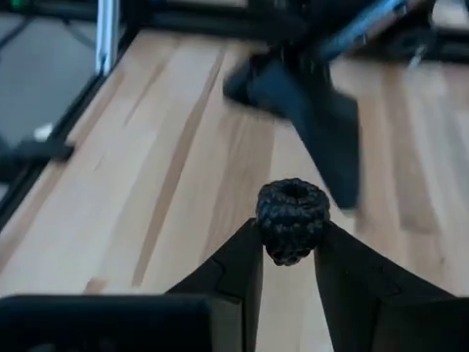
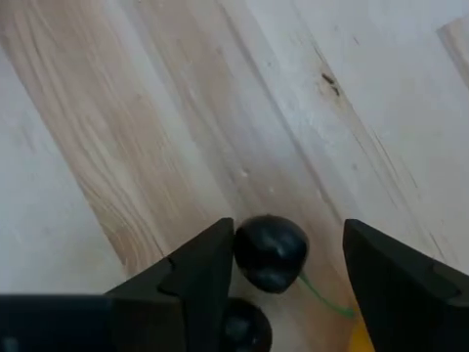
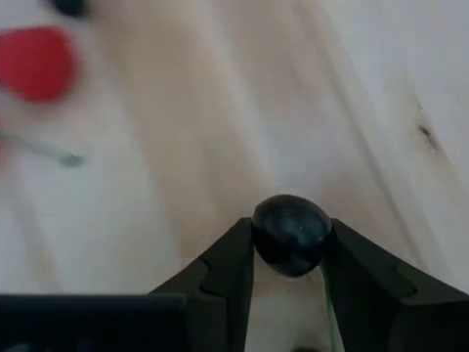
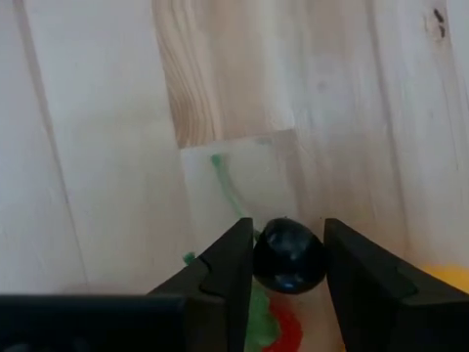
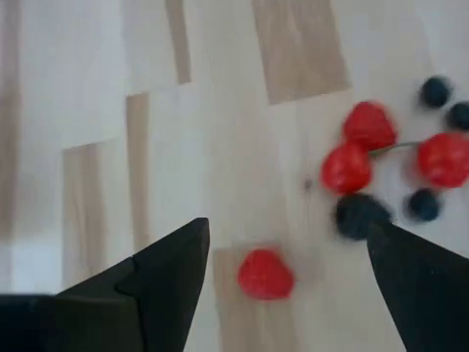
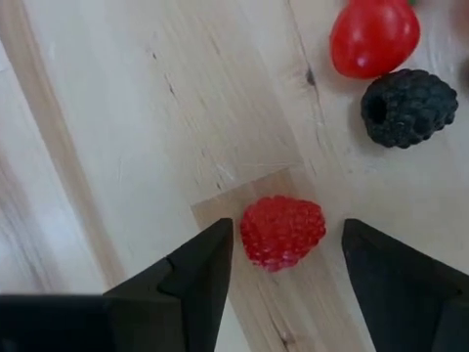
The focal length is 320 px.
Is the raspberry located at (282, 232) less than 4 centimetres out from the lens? No.
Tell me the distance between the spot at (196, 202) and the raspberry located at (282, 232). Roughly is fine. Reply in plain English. Taking depth into account, the spot at (196, 202) and the raspberry located at (282, 232) are 3 centimetres apart.
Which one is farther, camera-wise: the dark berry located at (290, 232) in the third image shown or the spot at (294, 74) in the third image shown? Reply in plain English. Between the dark berry located at (290, 232) in the third image shown and the spot at (294, 74) in the third image shown, the object deeper in the scene is the spot at (294, 74) in the third image shown.
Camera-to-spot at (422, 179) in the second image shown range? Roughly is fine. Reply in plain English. Looking through the camera, the spot at (422, 179) in the second image shown is about 12 centimetres away.
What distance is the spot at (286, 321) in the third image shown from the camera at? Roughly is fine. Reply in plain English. Along the camera's viewing axis, the spot at (286, 321) in the third image shown is 11 centimetres out.
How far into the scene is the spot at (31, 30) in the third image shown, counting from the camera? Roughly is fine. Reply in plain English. The camera is separated from the spot at (31, 30) in the third image shown by 11 centimetres.
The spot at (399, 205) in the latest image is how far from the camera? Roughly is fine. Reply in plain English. The spot at (399, 205) in the latest image is at a depth of 10 centimetres.
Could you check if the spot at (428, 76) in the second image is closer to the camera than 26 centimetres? Yes.
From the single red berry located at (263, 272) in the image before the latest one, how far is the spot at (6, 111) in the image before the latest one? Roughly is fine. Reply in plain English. The segment joining the single red berry located at (263, 272) in the image before the latest one and the spot at (6, 111) in the image before the latest one has a length of 20 centimetres.
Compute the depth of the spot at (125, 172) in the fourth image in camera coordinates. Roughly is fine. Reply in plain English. The spot at (125, 172) in the fourth image lies at roughly 12 centimetres from the camera.
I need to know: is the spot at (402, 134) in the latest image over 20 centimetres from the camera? No.
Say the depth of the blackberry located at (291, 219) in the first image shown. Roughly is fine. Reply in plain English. Measured from the camera, the blackberry located at (291, 219) in the first image shown is 9 centimetres away.
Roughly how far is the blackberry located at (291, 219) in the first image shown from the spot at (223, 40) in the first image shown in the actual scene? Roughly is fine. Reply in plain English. Measured point to point, the blackberry located at (291, 219) in the first image shown and the spot at (223, 40) in the first image shown are 45 centimetres apart.
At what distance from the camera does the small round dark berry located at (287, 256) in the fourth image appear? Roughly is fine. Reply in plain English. Seen from the camera, the small round dark berry located at (287, 256) in the fourth image lies at a depth of 10 centimetres.
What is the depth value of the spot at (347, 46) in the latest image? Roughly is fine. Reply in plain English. The camera sees the spot at (347, 46) in the latest image at a depth of 8 centimetres.
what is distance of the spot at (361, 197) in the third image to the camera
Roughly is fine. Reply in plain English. The spot at (361, 197) in the third image is at a depth of 11 centimetres.
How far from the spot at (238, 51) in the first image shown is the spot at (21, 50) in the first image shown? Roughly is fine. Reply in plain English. As the crow flies, the spot at (21, 50) in the first image shown to the spot at (238, 51) in the first image shown is 32 centimetres.
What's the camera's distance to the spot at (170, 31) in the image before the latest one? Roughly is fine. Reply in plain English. The spot at (170, 31) in the image before the latest one sits 20 centimetres from the camera.
